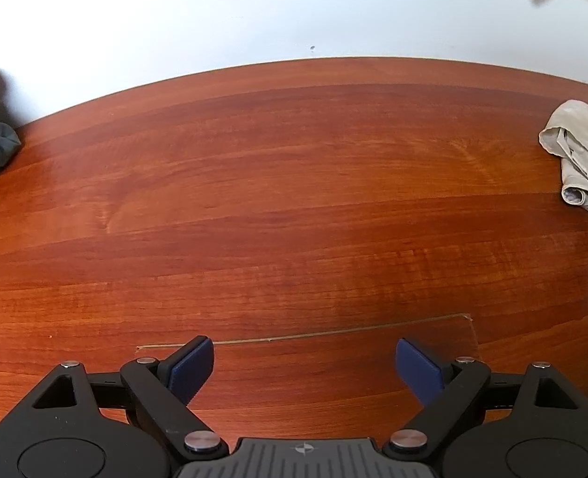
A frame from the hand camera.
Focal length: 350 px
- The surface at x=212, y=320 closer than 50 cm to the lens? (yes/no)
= yes
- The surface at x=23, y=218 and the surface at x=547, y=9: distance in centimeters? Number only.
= 97.1
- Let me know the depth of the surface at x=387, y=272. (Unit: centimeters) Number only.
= 30.5
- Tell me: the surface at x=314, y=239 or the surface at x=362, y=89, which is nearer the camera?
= surface at x=314, y=239
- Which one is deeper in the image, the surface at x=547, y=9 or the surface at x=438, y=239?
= surface at x=547, y=9
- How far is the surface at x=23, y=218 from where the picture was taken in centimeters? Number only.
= 38.5
